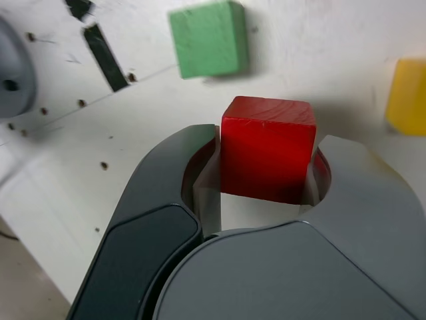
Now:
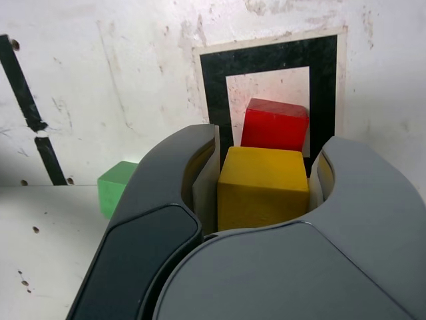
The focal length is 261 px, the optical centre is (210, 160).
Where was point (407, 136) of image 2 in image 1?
out of view
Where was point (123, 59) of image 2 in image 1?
out of view
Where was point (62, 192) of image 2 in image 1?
[124, 100]
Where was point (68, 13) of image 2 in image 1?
out of view
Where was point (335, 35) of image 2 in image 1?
out of view
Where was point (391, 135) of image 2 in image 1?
out of view
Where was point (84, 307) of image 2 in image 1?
on the gripper
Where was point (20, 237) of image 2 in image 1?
[89, 183]
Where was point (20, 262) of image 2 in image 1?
[94, 216]
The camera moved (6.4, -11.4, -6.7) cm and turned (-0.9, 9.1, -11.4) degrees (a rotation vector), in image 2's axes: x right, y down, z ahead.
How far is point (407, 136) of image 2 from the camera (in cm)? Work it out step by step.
Same point in image 1: out of view, so can't triangulate
Depth by eye ≈ 18.6 cm
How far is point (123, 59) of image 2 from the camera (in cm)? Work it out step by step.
Same point in image 1: out of view, so can't triangulate
Depth by eye ≈ 21.3 cm
